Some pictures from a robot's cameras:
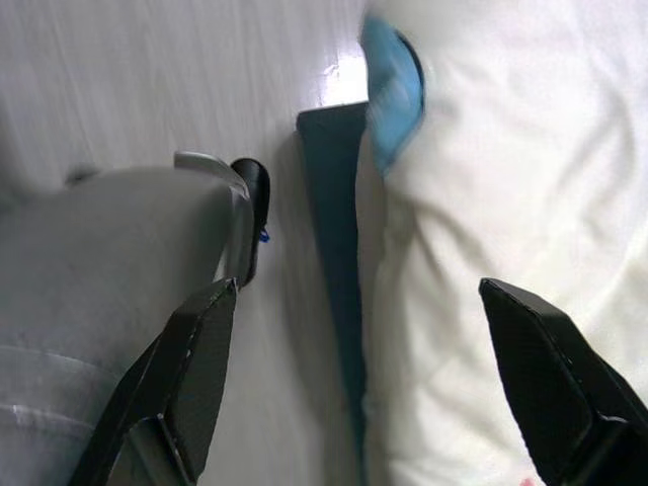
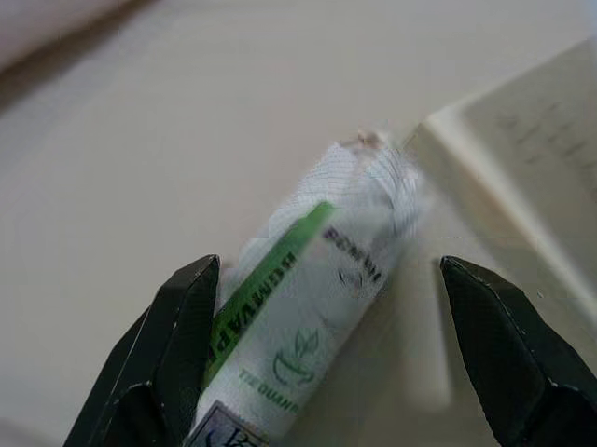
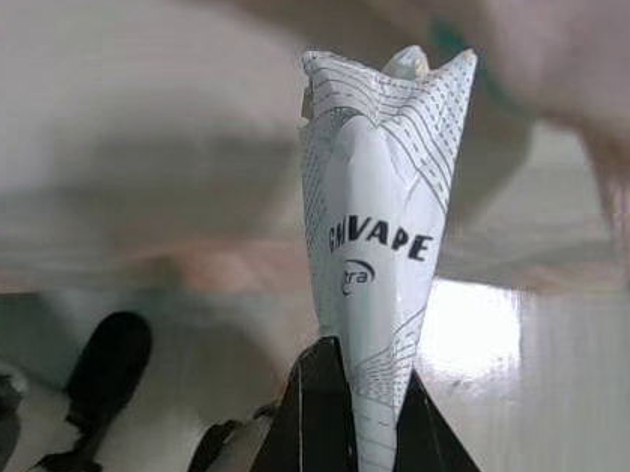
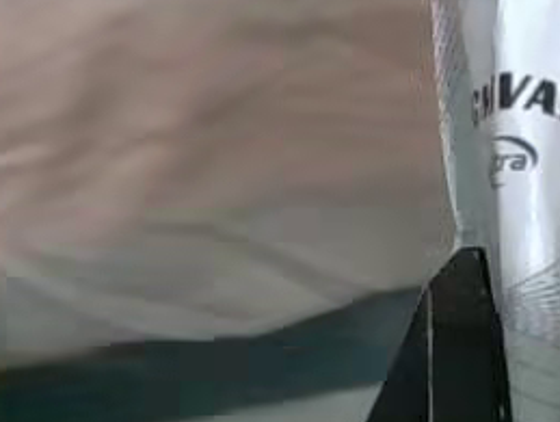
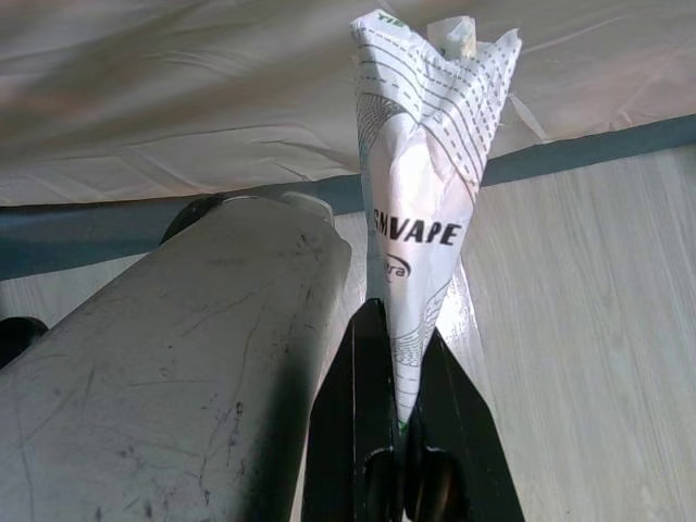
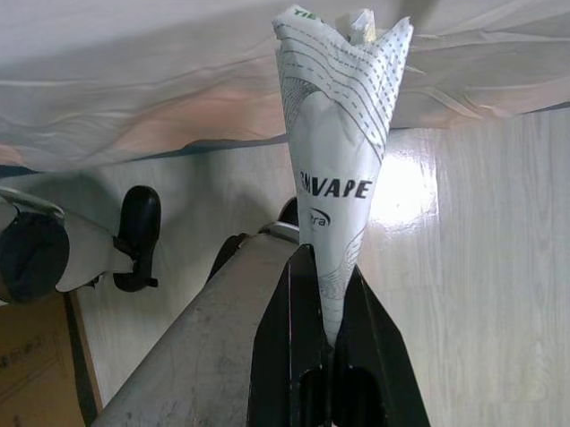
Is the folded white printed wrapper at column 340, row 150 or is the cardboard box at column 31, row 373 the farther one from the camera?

the cardboard box

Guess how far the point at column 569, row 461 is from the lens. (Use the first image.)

Maybe 2.9 inches.

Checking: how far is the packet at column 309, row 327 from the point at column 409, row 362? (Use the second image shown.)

Close to 1.3 inches.

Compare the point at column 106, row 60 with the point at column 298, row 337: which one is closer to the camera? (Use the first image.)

the point at column 106, row 60

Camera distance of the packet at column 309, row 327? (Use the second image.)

Estimated at 3.9 inches.

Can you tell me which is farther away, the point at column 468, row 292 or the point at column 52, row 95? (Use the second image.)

The point at column 52, row 95 is farther.

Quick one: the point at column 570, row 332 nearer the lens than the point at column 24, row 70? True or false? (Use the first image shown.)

True

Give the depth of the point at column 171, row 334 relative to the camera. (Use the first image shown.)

Roughly 3.3 inches.

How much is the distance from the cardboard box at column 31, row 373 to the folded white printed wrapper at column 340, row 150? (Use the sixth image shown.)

I'd say 27.8 inches.

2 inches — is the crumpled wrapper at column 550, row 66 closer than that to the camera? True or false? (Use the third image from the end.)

False

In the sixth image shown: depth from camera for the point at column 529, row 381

I'd estimate 26.6 inches.

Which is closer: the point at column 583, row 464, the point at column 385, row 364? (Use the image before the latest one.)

The nearer one is the point at column 385, row 364.

